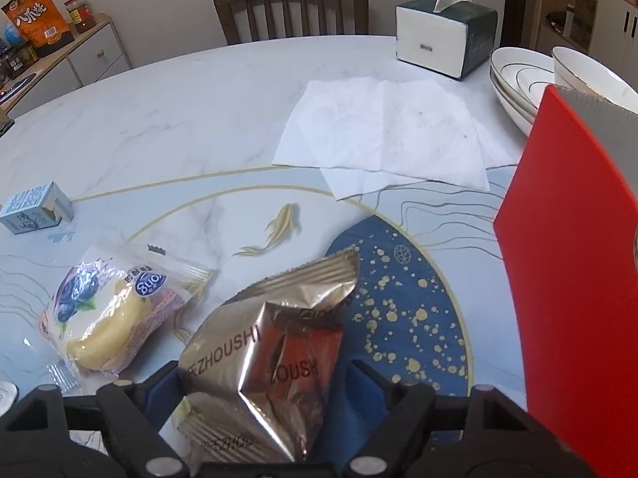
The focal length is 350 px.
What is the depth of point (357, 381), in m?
0.122
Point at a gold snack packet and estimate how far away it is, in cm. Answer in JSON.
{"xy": [258, 363], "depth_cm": 10.6}
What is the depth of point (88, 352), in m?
0.156
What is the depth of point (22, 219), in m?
0.258
